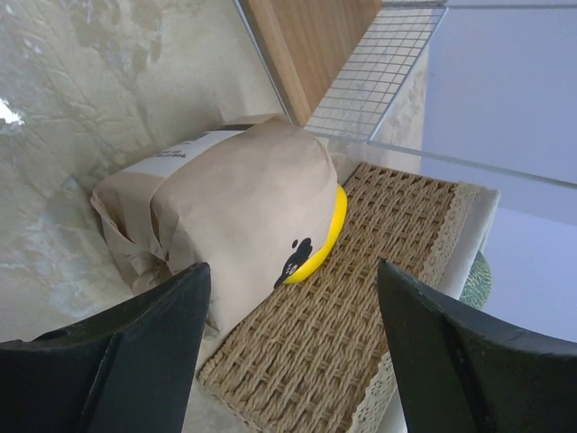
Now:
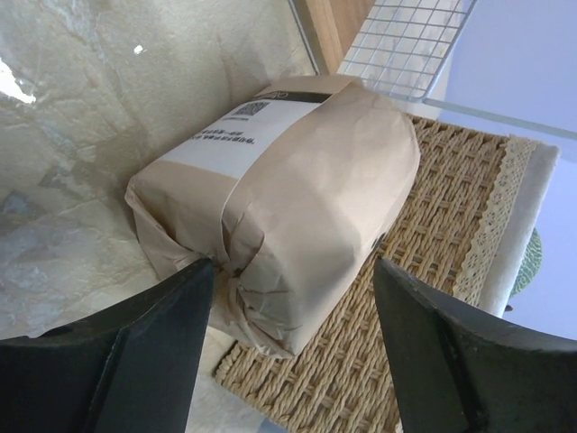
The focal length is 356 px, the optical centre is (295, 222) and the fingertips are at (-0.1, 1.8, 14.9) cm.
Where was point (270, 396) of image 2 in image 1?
[245, 393]
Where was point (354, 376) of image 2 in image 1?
[320, 375]
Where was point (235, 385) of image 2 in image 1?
[215, 385]
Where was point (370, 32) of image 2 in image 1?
[332, 96]
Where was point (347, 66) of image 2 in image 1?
[314, 120]
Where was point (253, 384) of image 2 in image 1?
[232, 384]
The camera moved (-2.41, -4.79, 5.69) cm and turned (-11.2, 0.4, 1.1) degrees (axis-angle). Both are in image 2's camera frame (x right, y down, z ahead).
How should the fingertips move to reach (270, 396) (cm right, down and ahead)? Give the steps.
Match in image 1: (245, 393)
Lens distortion: small
Without the rotation = (245, 393) rotated by (11.2, -0.4, -1.1) degrees = (248, 315)
Shift in y = 315 - 396 = -81 px
Pixels from centre = 315 - 222 = 93 px
Depth = (focal length · move down - pixels from centre · move ahead) / shift = (356 · (-4.79) - 93 · 5.69) / (-81) = (-1705.24 - 529.17) / (-81) = -2234.41 / (-81) = 27.6 cm
Right of the camera ≈ -2.0 cm
Down from the camera ≈ 13.7 cm
From the fingertips = (right, down, depth) - fingertips = (-2.0, 13.7, 27.6) - (-0.1, 1.8, 14.9) = (-1.9, 11.9, 12.7) cm
If I closed now, would that point be between the fingertips? no
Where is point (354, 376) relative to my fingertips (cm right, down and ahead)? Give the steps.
Match in image 1: (320, 375)
Lens distortion: small
Without the rotation = (320, 375) rotated by (11.2, -0.4, -1.1) degrees = (318, 298)
Shift in y = 298 - 376 = -78 px
Pixels from centre = 298 - 222 = 76 px
Depth = (focal length · move down - pixels from centre · move ahead) / shift = (356 · (-4.79) - 76 · 5.69) / (-78) = (-1705.24 - 432.44) / (-78) = -2137.68 / (-78) = 27.4 cm
Right of the camera ≈ 4.6 cm
Down from the camera ≈ 12.0 cm
From the fingertips = (right, down, depth) - fingertips = (4.6, 12.0, 27.4) - (-0.1, 1.8, 14.9) = (4.7, 10.2, 12.5) cm
If I closed now, would that point be between the fingertips? no
